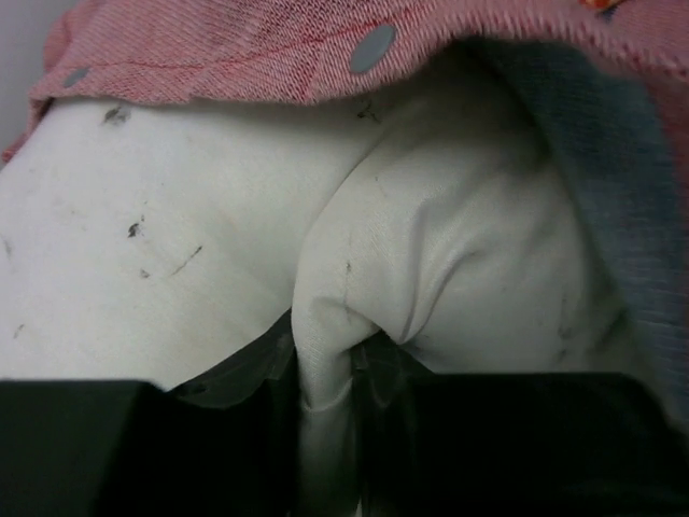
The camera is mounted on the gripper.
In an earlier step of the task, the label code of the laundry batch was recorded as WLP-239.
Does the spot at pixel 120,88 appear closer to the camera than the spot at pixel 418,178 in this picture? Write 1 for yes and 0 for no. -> 0
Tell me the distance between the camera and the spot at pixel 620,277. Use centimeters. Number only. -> 9.5
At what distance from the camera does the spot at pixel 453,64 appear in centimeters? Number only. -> 11.4
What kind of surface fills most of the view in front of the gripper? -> Most of the view is filled by a soft, white fabric surface with small dark marks.
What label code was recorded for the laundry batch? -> WLP-239
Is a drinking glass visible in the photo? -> No, a drinking glass is not visible in the photo.
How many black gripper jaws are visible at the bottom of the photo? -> There are two black gripper jaws visible.
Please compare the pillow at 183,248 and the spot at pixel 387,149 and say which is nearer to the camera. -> spot at pixel 387,149
